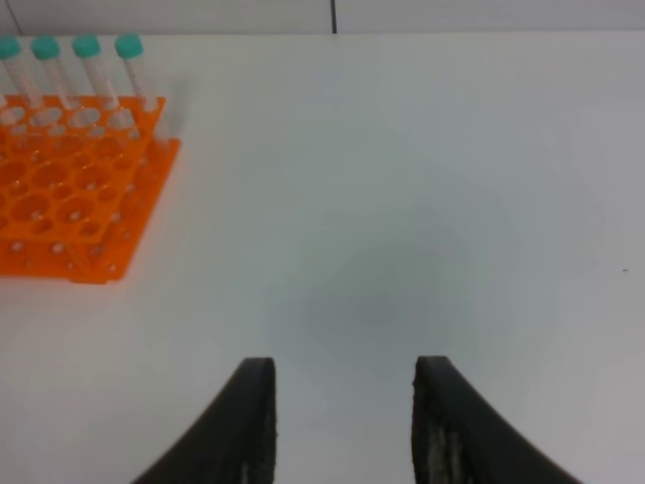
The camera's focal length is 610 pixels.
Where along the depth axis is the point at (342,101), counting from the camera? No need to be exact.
around 0.58 m
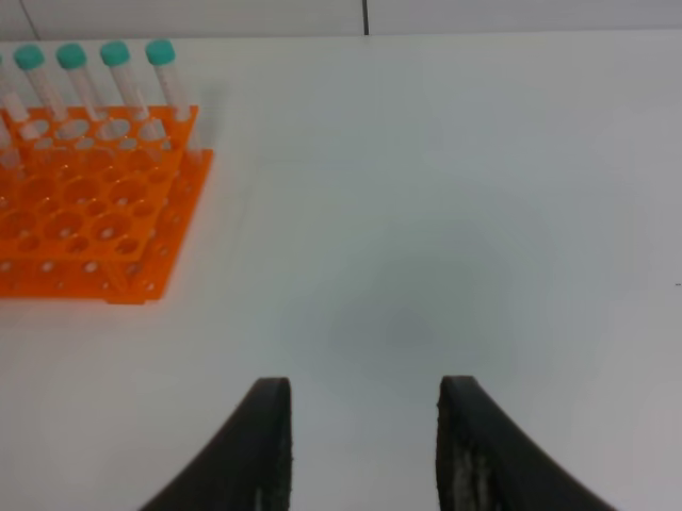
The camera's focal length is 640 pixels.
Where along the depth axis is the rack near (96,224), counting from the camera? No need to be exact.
around 0.45 m
